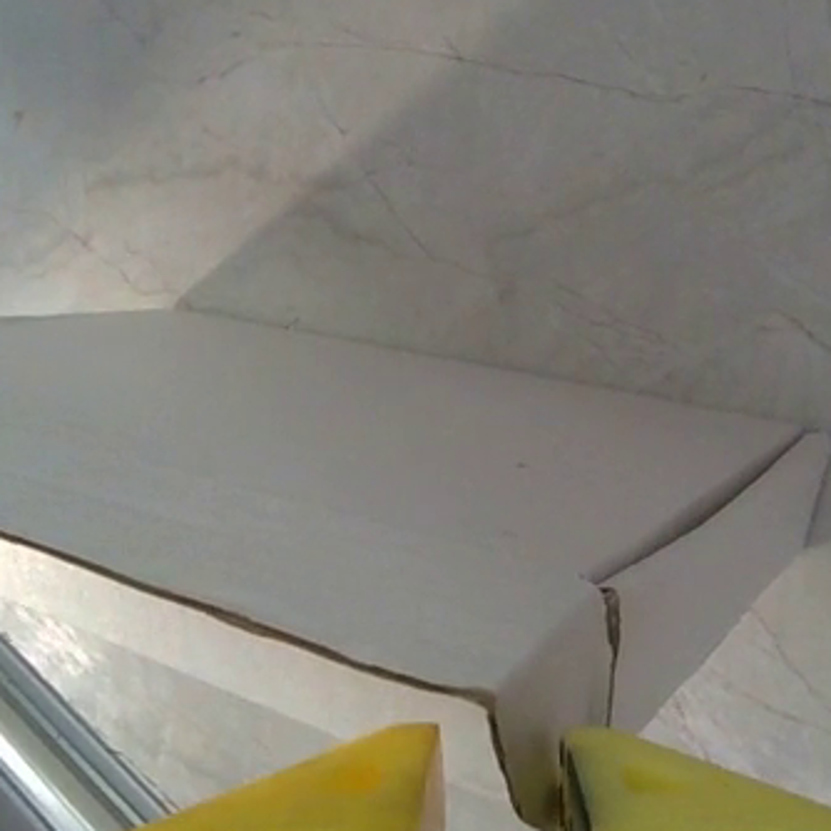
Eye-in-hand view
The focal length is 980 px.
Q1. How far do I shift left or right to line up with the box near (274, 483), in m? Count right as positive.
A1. -0.030

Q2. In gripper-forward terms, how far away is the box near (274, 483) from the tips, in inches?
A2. 1.9

